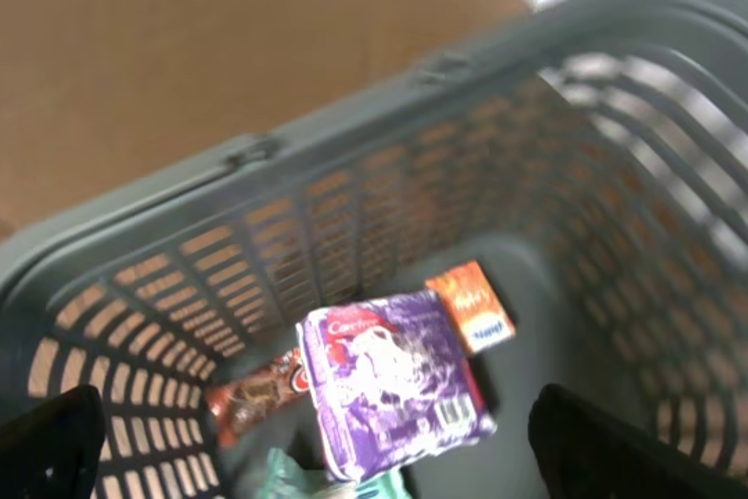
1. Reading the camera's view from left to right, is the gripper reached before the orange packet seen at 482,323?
Yes.
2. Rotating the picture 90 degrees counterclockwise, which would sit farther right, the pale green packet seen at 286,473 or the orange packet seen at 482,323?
The pale green packet.
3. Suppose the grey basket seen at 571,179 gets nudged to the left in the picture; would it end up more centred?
Yes.
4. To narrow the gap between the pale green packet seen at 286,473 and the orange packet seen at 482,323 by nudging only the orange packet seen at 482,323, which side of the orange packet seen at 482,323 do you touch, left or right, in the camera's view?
Right.
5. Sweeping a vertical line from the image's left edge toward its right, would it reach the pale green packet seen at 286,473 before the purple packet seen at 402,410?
Yes.
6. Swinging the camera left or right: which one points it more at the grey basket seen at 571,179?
Right.
